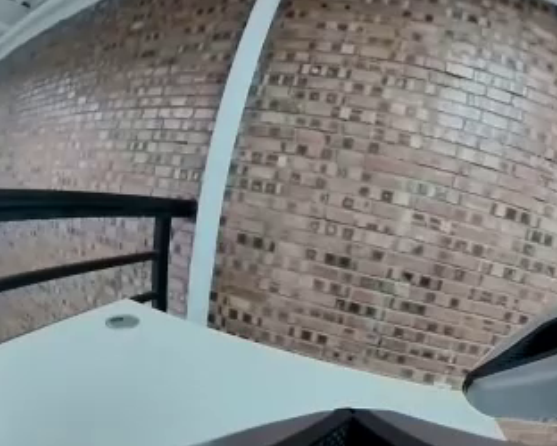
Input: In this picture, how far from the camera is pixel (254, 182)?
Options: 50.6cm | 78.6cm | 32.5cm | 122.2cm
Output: 122.2cm
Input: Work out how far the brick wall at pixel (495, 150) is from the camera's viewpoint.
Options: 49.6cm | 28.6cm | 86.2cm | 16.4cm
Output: 86.2cm
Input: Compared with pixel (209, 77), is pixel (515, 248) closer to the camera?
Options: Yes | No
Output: Yes
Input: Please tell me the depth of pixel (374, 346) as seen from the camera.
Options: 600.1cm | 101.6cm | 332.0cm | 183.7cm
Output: 101.6cm
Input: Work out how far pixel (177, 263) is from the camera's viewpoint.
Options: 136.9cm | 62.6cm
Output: 136.9cm
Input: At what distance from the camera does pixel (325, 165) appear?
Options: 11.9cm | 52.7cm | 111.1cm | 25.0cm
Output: 111.1cm
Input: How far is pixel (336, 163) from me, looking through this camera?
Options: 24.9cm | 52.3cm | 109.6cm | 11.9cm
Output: 109.6cm
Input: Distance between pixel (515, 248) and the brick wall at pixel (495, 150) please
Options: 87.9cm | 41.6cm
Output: 41.6cm
